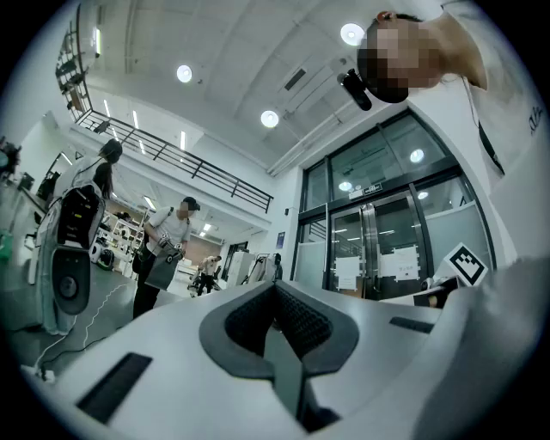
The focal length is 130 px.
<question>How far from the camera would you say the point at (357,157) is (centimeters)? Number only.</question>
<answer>290.5</answer>
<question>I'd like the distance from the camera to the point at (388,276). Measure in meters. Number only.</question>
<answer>1.467</answer>
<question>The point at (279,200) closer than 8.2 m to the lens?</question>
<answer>Yes</answer>
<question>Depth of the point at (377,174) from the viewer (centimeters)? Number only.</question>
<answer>229.9</answer>
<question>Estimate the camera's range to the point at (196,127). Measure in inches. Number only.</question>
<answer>144.1</answer>
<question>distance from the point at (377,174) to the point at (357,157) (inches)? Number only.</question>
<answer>34.6</answer>
